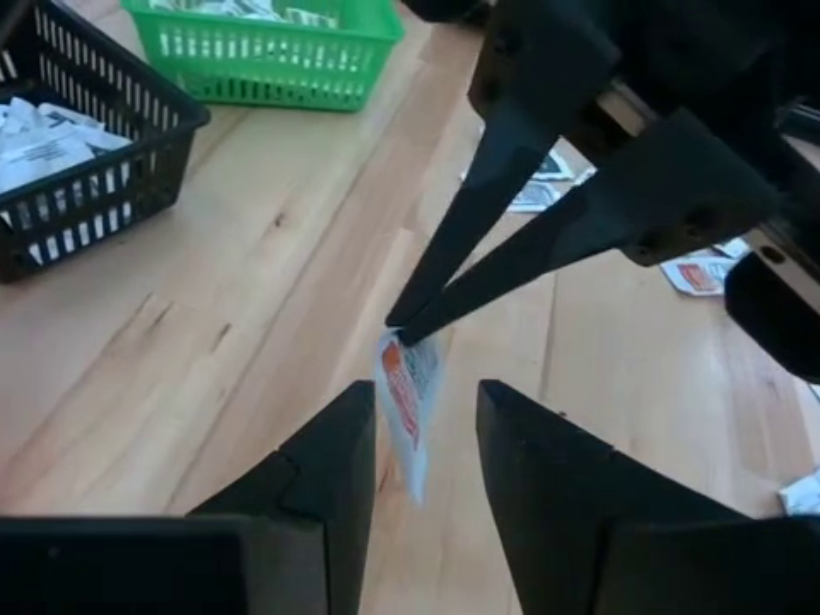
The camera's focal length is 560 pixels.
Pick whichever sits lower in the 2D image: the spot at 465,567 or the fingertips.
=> the spot at 465,567
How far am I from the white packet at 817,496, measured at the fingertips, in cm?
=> 23.4 centimetres
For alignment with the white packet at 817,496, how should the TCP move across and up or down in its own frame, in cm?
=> 18.3 centimetres right, 10.3 centimetres down
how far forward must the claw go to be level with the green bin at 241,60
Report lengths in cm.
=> 24.9 centimetres
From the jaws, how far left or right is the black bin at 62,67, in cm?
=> 17.9 centimetres left
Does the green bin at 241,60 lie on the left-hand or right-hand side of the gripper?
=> left
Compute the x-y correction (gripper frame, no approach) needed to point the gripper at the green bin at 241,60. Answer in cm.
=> 9.0 centimetres left, 8.3 centimetres up
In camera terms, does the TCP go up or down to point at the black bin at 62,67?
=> up
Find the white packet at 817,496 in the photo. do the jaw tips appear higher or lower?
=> higher
